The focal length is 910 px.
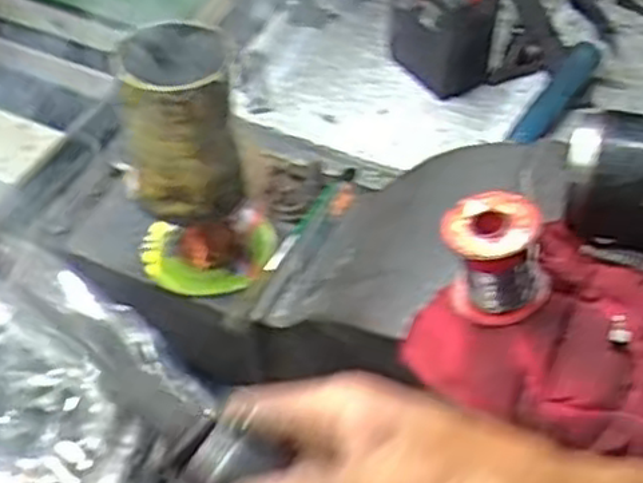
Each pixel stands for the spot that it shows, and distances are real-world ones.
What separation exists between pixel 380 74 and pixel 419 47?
0.061 meters

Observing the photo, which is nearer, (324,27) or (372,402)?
(372,402)

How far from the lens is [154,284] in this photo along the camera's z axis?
70.0cm

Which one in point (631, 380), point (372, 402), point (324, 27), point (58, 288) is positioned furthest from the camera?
point (324, 27)

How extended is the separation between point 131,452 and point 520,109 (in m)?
0.578

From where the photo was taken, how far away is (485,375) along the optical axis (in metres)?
0.488

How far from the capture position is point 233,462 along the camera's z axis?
313 millimetres

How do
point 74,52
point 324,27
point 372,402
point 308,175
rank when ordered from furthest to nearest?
point 74,52 → point 324,27 → point 308,175 → point 372,402

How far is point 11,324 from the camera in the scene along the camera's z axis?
73.5cm

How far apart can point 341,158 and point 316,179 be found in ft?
0.244

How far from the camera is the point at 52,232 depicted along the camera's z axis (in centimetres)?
93.8

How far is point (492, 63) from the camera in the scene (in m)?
1.070

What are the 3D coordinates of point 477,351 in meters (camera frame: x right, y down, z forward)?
(0.085, 0.060, 0.494)

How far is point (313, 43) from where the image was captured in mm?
1126

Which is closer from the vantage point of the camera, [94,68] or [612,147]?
[612,147]

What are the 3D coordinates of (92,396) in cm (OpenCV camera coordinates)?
(-18.1, 12.3, 73.2)

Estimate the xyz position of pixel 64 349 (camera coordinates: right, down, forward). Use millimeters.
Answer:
(-207, 87, 745)

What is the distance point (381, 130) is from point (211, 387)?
1.320ft

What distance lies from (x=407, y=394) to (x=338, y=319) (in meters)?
0.236

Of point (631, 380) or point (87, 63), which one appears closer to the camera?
point (631, 380)

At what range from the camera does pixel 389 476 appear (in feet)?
0.928

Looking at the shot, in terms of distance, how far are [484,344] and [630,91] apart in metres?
0.657

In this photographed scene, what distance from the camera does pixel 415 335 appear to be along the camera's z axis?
50.7 cm
